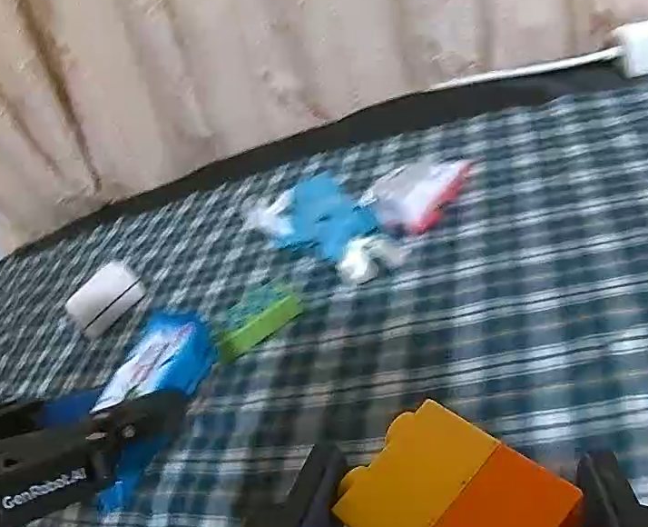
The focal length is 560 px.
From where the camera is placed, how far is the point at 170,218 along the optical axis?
57.8 centimetres

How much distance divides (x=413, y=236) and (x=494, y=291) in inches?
3.40

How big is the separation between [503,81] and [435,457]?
0.489 metres

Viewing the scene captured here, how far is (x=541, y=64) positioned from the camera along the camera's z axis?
1.573 ft

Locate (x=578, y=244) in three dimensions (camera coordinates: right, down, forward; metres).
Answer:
(0.140, -0.012, 0.288)

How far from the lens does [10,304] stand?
0.610m

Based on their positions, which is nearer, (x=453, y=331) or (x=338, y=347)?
(x=453, y=331)

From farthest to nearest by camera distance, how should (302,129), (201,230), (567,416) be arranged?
(302,129) → (201,230) → (567,416)

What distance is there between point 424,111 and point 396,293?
0.265 metres

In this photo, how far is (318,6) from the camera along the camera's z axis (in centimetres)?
50.9

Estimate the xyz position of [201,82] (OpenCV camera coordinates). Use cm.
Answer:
(-14.0, -19.5, 57.9)

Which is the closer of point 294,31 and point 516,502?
point 516,502

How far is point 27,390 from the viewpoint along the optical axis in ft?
1.392

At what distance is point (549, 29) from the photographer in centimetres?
48.2

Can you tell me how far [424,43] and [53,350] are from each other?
44.7 cm

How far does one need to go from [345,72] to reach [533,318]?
0.382 meters

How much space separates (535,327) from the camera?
9.89 inches

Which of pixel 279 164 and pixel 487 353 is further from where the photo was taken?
pixel 279 164

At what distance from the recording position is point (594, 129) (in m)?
0.384

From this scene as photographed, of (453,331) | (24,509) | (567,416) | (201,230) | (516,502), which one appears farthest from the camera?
(201,230)

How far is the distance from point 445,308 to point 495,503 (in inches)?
8.17

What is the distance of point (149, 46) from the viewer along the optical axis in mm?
544

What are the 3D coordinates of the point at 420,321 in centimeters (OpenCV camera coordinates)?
(5.1, 3.0, 29.0)
